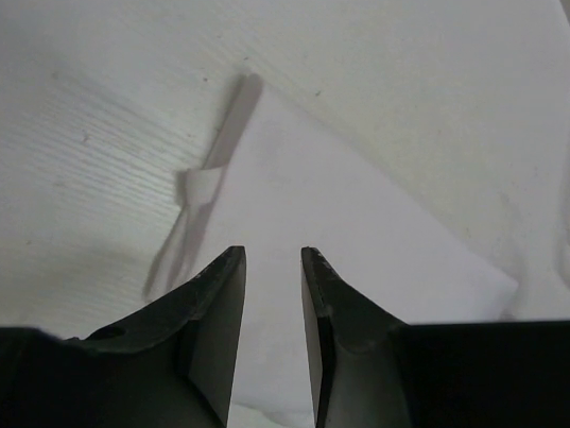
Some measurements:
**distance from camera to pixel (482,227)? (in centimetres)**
41.6

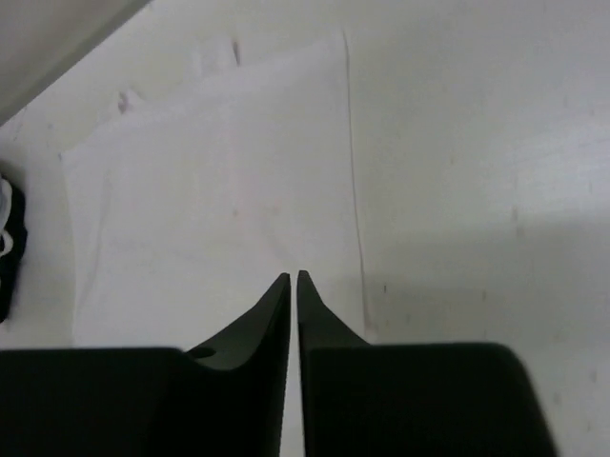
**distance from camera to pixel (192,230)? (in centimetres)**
30.4

